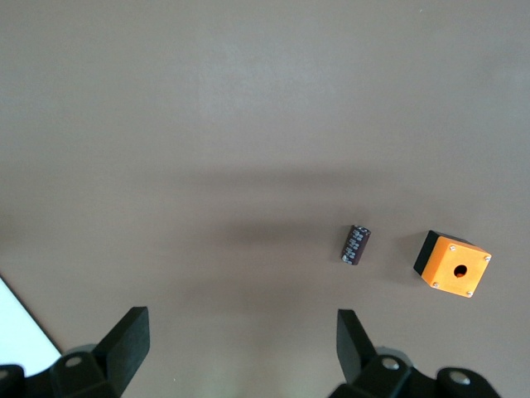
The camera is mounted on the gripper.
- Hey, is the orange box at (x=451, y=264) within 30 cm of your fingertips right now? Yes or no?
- no
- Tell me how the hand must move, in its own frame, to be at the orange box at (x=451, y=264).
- right by 29.8 cm, down by 7.7 cm and forward by 31.7 cm
